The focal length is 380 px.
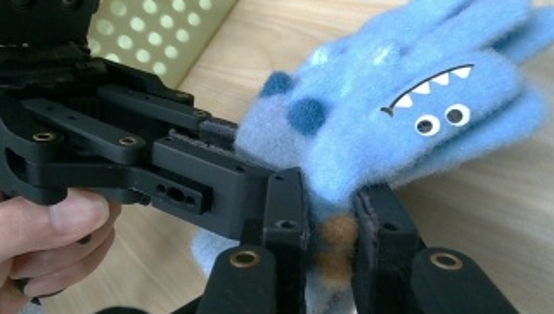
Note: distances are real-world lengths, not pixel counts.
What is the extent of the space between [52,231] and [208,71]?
0.183 metres

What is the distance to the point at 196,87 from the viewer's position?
0.289 meters

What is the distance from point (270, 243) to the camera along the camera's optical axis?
70 millimetres

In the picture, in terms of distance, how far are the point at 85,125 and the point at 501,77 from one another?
4.54 inches

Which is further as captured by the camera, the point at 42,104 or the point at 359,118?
the point at 42,104

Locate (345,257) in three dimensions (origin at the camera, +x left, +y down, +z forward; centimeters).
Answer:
(-1.6, 2.4, 8.7)

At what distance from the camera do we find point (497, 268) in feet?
0.425

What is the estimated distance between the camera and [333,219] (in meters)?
0.090

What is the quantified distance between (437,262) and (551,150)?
105mm

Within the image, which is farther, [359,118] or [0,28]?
[0,28]

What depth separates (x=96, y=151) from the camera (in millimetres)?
115

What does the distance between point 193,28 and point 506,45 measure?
240 millimetres

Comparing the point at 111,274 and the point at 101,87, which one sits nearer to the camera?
the point at 101,87

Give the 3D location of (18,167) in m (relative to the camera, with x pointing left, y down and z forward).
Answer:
(0.080, 0.003, 0.117)

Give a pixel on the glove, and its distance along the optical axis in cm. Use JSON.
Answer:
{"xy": [404, 110], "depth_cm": 9.1}

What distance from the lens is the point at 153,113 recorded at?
0.153m

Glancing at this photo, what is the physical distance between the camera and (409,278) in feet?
0.231

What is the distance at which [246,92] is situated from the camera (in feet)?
0.824
